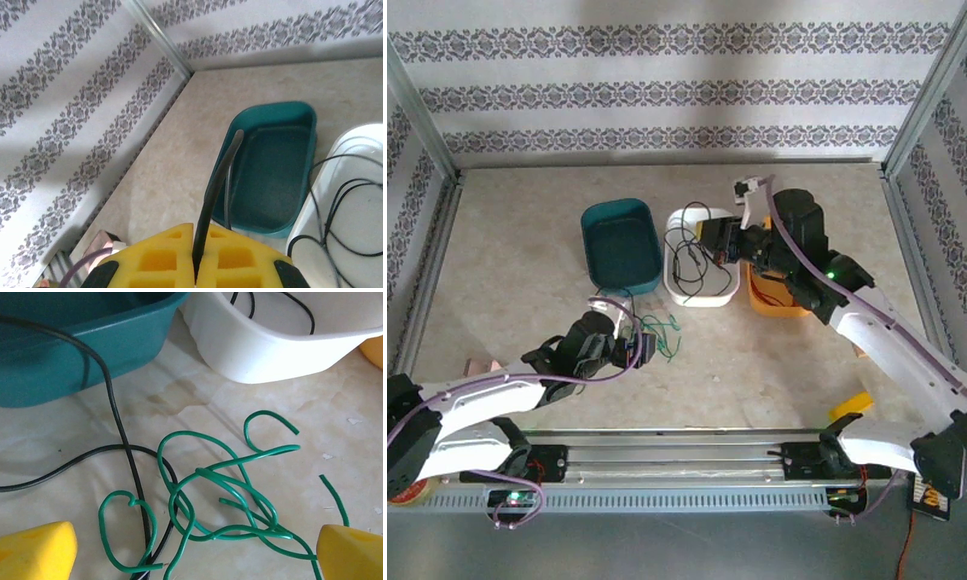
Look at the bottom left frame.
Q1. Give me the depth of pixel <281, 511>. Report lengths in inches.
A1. 7.0

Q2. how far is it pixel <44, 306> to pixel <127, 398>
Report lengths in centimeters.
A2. 9.7

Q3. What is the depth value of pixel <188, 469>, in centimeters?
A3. 17.5

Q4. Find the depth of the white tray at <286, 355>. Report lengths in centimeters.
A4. 17.4

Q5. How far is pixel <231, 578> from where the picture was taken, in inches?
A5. 6.0

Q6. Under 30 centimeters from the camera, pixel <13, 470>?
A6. Yes.

